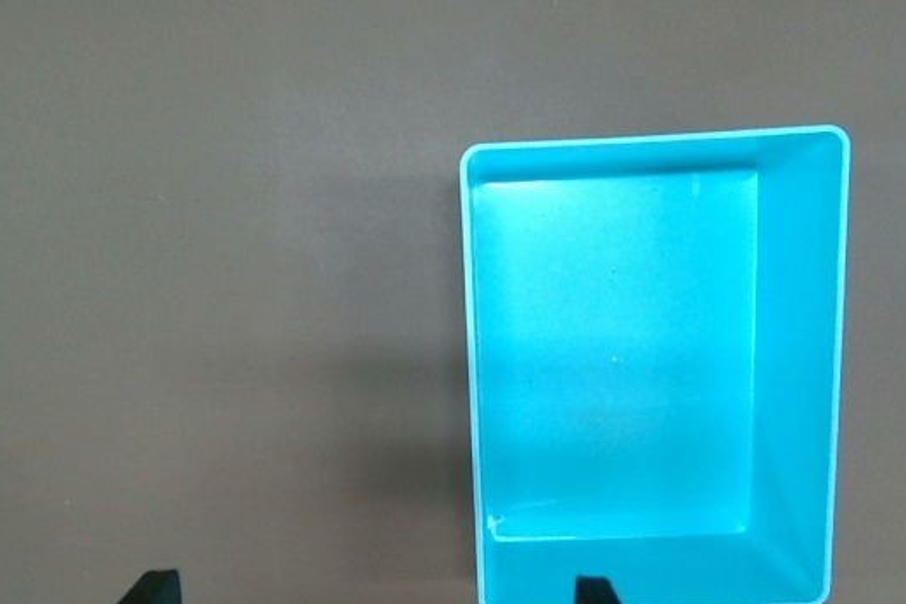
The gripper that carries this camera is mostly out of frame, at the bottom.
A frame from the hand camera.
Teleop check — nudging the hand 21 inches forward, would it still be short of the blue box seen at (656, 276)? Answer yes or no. No
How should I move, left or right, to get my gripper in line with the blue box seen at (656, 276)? I'm going with right.
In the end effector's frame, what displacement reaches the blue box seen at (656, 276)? Move the gripper 7.6 inches to the right, 2.9 inches up and 14.4 inches forward.
